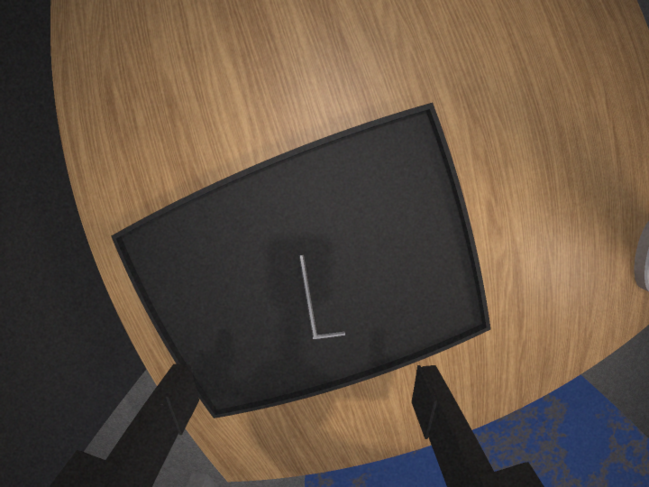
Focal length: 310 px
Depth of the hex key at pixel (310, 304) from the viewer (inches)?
Around 9 inches.
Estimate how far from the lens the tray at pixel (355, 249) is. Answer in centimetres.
Around 21 centimetres.
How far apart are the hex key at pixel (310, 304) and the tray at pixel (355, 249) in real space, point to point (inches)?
Around 2 inches.
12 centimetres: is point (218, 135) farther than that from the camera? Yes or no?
Yes.
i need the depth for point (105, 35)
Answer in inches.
Around 7 inches.
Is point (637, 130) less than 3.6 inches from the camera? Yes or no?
No.
